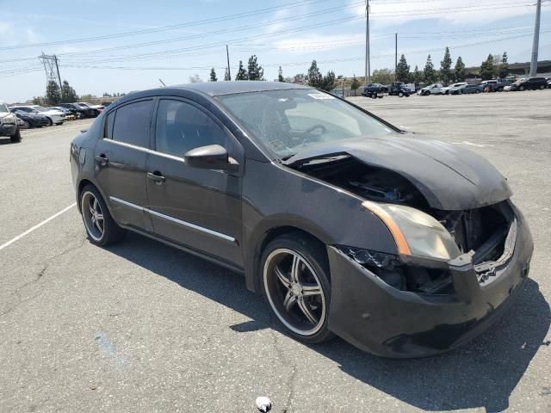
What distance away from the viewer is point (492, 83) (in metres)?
56.8

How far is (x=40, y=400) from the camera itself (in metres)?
2.55

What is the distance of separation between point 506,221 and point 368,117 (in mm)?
1685

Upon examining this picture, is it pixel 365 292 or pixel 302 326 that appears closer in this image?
pixel 365 292

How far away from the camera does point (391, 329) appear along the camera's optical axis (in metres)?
2.35

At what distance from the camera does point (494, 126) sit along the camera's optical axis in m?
14.1

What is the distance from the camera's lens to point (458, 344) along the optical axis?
2.37m

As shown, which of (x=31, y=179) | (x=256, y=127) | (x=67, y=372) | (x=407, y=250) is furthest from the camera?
(x=31, y=179)

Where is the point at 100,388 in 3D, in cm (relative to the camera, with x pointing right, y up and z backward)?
(-103, -107, -262)

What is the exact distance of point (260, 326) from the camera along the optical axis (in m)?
3.16

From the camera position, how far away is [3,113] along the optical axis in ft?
62.1

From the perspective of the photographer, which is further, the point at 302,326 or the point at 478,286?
the point at 302,326

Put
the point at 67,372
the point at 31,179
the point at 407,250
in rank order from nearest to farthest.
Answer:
1. the point at 407,250
2. the point at 67,372
3. the point at 31,179

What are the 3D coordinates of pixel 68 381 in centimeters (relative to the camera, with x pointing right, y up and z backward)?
(-125, -106, -271)

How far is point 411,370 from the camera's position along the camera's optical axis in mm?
2594

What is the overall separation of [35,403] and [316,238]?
1.86 m

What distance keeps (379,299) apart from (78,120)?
46.5m

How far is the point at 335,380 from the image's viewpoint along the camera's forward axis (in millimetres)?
2539

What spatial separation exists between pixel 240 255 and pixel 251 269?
17 centimetres

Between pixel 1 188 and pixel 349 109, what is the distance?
312 inches

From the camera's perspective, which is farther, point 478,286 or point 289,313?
point 289,313

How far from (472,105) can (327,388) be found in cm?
2868

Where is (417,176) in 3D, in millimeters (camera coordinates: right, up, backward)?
(819, 172, -2588)
